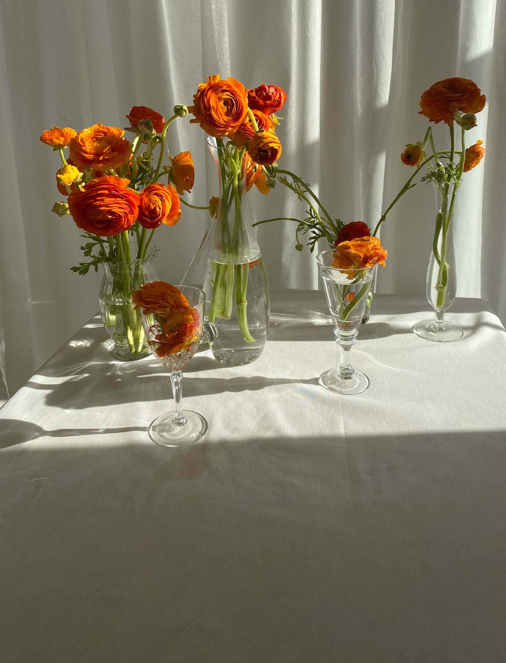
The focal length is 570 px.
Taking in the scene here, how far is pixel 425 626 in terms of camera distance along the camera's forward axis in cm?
57

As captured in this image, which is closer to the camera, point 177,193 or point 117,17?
point 177,193

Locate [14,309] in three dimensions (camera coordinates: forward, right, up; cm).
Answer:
(189, -79, 7)

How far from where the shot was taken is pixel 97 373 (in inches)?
41.5

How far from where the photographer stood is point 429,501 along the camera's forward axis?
0.73 metres

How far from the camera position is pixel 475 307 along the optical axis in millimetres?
1298

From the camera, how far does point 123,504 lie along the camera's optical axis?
2.41ft

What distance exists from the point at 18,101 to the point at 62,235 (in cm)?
40

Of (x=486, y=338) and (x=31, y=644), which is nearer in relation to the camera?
(x=31, y=644)

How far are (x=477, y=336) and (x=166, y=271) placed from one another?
95cm

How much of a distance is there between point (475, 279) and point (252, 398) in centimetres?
98

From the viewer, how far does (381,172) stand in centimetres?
152

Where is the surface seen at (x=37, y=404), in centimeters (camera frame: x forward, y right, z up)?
(95, -36, -12)

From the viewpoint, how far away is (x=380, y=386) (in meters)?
0.99

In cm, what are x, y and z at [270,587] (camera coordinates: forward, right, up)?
(61, 2, -27)

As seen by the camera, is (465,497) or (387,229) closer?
(465,497)

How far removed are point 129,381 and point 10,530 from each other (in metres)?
0.37

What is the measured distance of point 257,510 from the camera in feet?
2.36

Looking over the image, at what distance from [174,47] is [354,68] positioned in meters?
0.49

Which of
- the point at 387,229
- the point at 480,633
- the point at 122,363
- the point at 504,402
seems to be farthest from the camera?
the point at 387,229

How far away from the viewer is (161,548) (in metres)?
0.67

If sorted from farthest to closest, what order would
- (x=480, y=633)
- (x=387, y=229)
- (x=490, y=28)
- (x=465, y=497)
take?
(x=387, y=229)
(x=490, y=28)
(x=465, y=497)
(x=480, y=633)

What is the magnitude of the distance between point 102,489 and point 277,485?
0.23 metres
